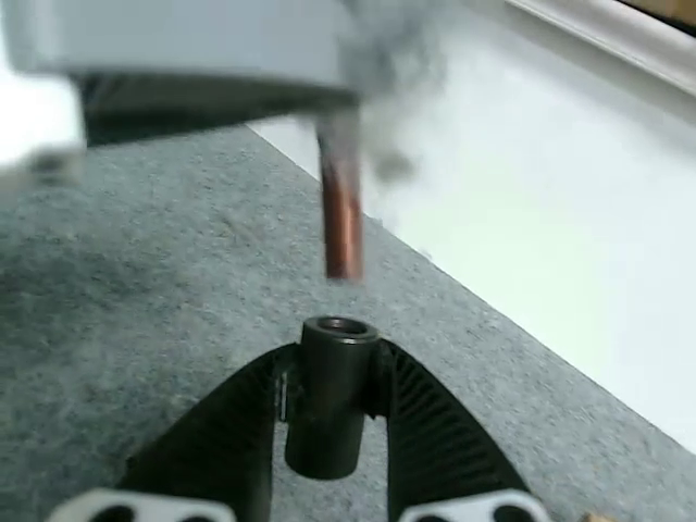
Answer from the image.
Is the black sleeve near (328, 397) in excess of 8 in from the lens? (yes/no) No.
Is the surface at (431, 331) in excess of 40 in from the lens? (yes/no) No.
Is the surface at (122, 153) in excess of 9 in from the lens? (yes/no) Yes.
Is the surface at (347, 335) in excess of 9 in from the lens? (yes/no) No.
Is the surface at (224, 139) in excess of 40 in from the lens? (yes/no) No.
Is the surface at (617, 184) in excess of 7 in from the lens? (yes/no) Yes.
